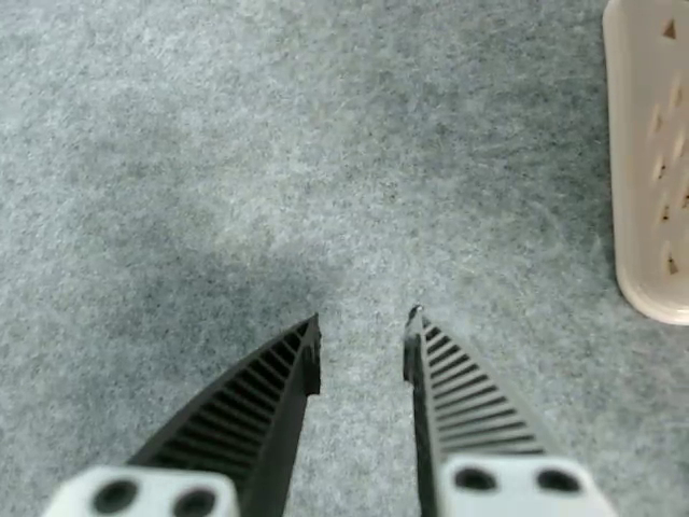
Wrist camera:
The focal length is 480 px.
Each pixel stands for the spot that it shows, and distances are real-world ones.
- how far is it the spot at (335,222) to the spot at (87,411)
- 13.2 cm.
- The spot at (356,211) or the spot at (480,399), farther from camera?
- The spot at (356,211).
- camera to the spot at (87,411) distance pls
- 20.7 cm.
